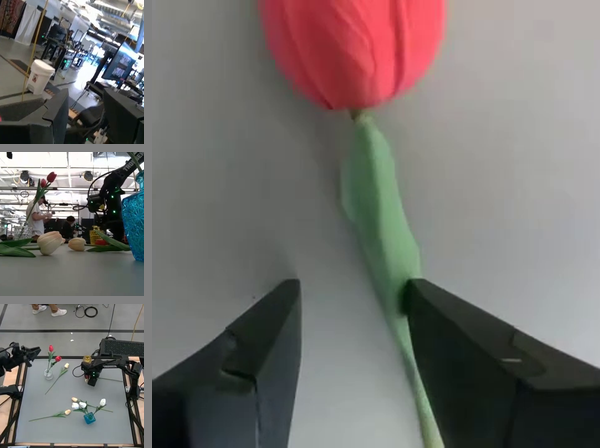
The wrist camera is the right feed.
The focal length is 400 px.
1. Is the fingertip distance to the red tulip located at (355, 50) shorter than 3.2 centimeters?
no
